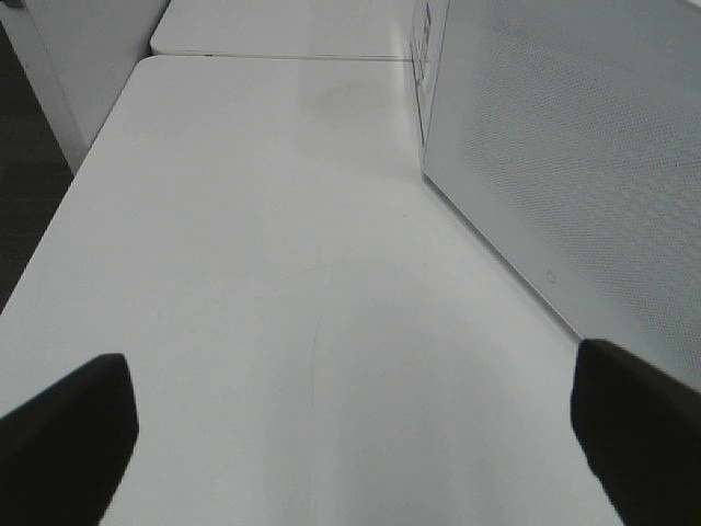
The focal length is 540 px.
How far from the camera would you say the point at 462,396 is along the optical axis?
0.390 meters

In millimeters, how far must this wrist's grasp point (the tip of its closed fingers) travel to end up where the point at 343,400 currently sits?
279

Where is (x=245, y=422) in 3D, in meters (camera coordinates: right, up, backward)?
(-0.071, -0.127, -0.375)

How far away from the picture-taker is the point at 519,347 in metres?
0.418

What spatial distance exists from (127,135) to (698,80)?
530mm

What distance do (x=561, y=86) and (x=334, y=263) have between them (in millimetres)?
228

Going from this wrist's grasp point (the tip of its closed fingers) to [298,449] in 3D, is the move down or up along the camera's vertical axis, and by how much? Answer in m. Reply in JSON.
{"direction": "down", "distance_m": 0.109}

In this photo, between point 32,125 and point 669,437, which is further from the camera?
point 32,125

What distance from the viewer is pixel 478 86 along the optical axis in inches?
16.88

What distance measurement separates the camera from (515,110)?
1.303 ft

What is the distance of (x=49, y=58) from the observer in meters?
0.511

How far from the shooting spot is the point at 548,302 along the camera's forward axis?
44.7 centimetres

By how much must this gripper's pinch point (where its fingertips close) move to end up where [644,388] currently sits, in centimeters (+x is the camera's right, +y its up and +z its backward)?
(5.1, 0.6, 2.6)

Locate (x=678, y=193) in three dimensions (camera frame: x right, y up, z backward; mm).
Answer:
(181, 25, -299)

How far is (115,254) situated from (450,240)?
0.982 feet

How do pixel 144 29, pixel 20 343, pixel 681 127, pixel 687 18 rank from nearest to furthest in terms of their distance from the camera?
1. pixel 687 18
2. pixel 681 127
3. pixel 20 343
4. pixel 144 29

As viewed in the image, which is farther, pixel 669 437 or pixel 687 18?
pixel 687 18

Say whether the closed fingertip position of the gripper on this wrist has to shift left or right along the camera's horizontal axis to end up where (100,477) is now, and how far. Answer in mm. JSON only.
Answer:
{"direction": "left", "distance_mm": 48}

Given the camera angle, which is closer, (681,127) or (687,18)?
(687,18)

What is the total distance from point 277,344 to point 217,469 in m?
0.098

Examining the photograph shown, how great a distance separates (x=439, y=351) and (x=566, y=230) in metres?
0.129

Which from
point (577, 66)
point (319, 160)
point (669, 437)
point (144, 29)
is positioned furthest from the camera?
point (144, 29)

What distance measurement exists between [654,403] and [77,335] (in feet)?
1.388

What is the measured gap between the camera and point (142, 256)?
478 mm

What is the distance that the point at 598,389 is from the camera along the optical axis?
0.109m

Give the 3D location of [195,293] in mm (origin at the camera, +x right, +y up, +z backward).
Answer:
(-127, -45, -451)

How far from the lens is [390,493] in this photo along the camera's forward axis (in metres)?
0.344
